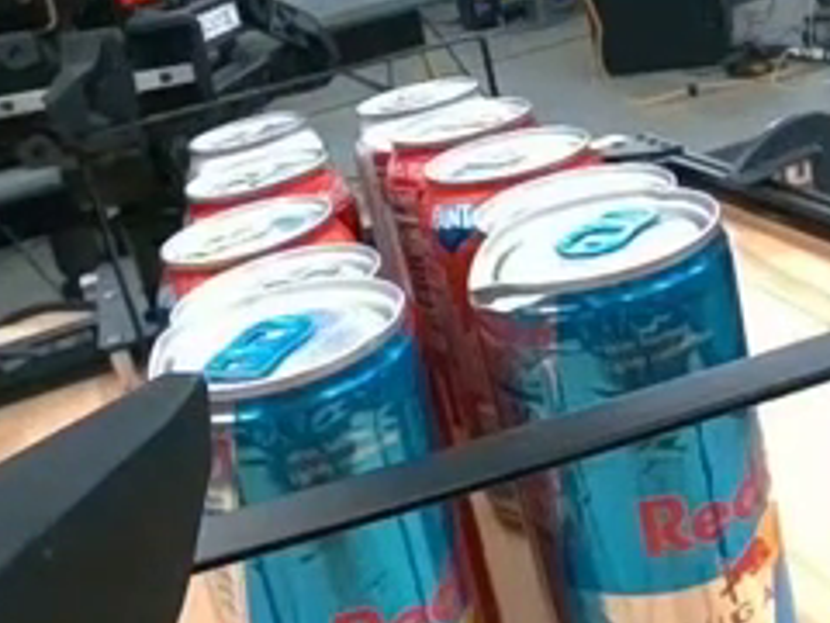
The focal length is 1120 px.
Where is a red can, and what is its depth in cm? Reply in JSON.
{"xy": [264, 226], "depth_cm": 34.0}
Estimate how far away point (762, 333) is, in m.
0.572
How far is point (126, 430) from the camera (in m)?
0.090
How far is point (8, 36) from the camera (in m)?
0.585
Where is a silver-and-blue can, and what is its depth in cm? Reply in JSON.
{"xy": [610, 309], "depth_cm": 21.4}
